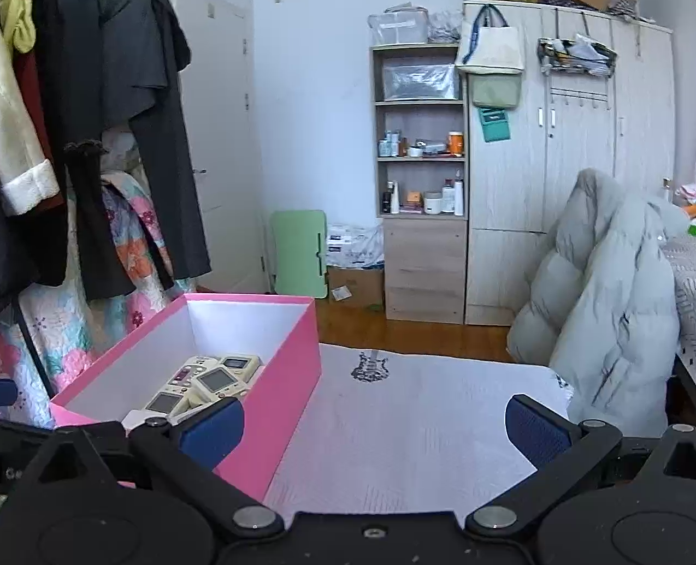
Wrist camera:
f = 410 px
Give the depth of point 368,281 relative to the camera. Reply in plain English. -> Seen from the camera, point 368,281 lies at a depth of 248.7 cm.
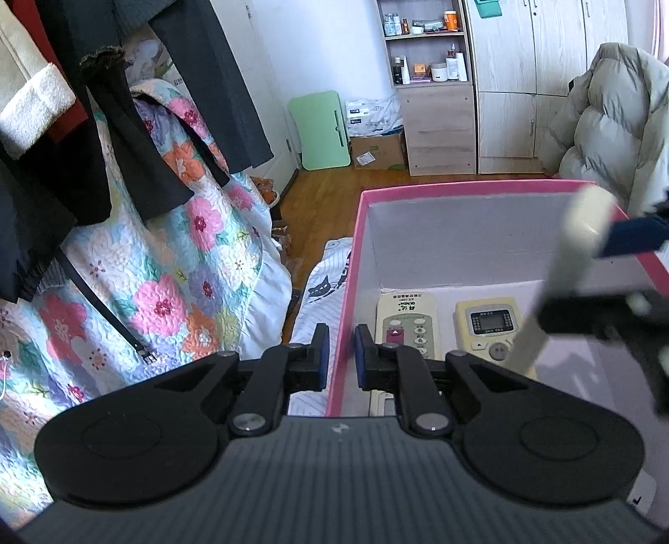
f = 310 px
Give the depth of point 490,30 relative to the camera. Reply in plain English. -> Seen from the camera, point 490,30 lies at a depth of 119.3 cm.
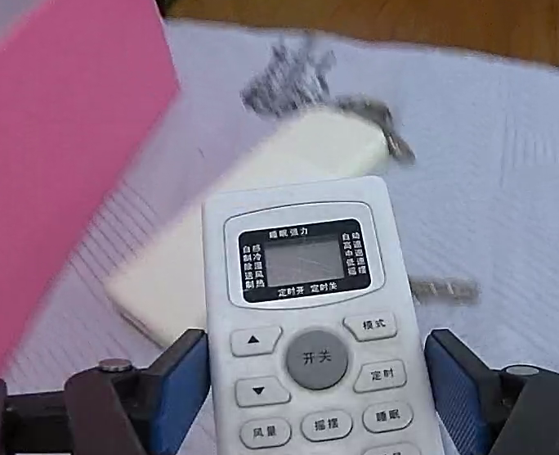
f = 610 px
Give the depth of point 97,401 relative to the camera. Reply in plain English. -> Seen from the camera, point 97,401 lies at a depth of 8.7 cm.
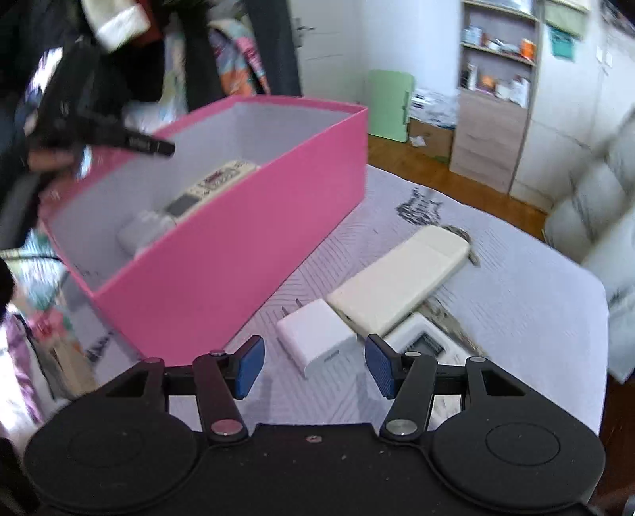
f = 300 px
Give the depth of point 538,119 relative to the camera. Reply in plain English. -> Seen from the camera, point 538,119 lies at a depth of 115.1 cm.
